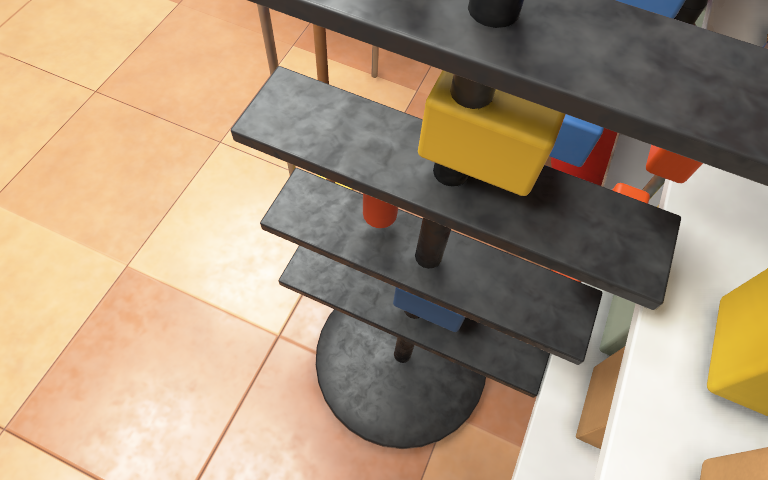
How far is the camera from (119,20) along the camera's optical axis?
2.455 meters

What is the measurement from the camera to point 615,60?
21.84 inches

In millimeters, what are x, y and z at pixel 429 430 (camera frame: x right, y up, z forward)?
(138, -578, 1648)

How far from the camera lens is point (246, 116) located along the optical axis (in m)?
0.880

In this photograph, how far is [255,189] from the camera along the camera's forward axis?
206.9 centimetres

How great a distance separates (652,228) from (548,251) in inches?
6.67

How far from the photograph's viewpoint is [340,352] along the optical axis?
1.738m

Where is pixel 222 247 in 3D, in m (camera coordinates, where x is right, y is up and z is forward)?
(-0.579, -0.027, 1.948)

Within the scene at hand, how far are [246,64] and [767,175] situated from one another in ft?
7.223

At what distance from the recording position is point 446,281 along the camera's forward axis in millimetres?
1088

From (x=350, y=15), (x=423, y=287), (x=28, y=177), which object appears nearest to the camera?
(x=350, y=15)

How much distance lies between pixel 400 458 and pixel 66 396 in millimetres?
1050

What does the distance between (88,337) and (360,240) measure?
3.834ft

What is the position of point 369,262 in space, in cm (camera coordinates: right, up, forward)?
(-2.9, -4.6, 110.0)

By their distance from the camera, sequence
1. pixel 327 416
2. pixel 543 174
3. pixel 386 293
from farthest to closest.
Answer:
pixel 327 416
pixel 386 293
pixel 543 174

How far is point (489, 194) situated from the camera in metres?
0.831

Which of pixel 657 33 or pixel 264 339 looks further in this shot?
pixel 264 339

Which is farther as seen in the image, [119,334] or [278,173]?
[278,173]

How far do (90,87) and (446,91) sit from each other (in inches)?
82.36

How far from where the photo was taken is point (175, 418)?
1.670m

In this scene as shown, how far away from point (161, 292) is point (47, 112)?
976 millimetres

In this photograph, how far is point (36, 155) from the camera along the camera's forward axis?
209.6 cm

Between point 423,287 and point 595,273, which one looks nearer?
point 595,273
